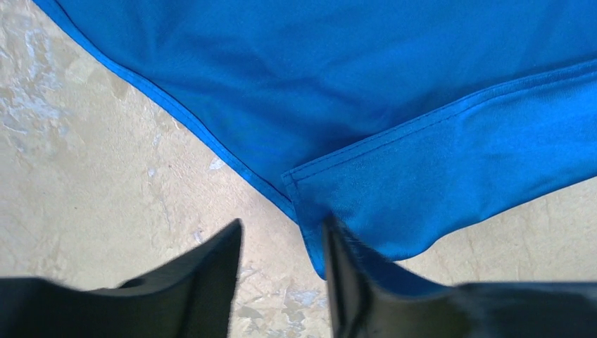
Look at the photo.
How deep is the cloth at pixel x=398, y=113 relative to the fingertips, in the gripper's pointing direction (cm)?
Around 4 cm
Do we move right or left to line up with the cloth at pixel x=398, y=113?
Right
